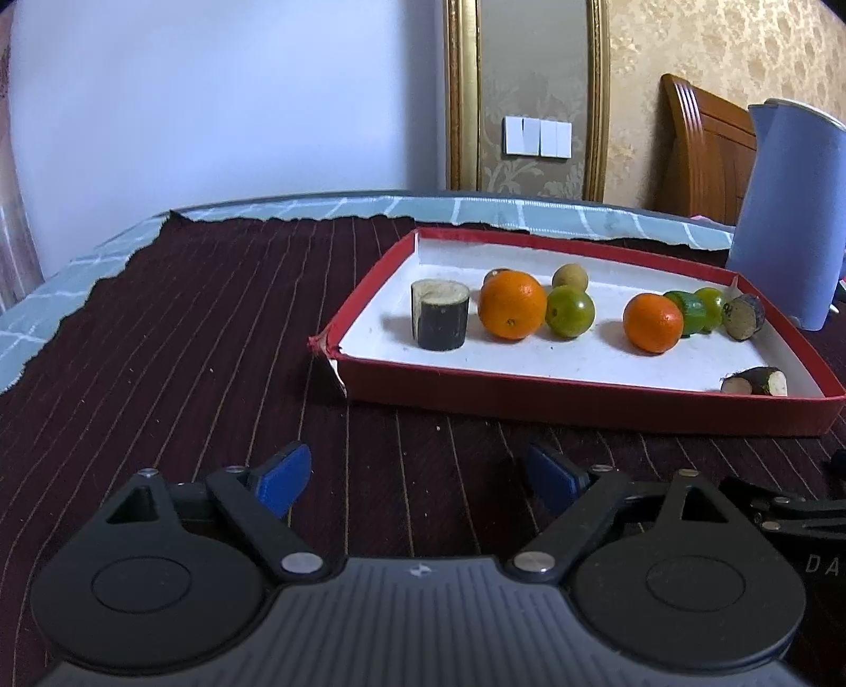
(1) Is the orange seen at (x=512, y=299) wider than 19 millimeters in width? Return a boolean.
Solution: true
(2) The spot occupied by the orange seen at (x=512, y=299) is where the dark striped cloth seen at (x=183, y=368) needs to end up; what move in the camera's left/right, up/down and forward/back directions gets it there?
Solution: right by 210 millimeters, up by 42 millimeters and back by 4 millimeters
(3) Which side of the image would the dark striped cloth seen at (x=183, y=368) move toward on its way to the red-rimmed white tray seen at (x=368, y=340), the left or the right?
Solution: right
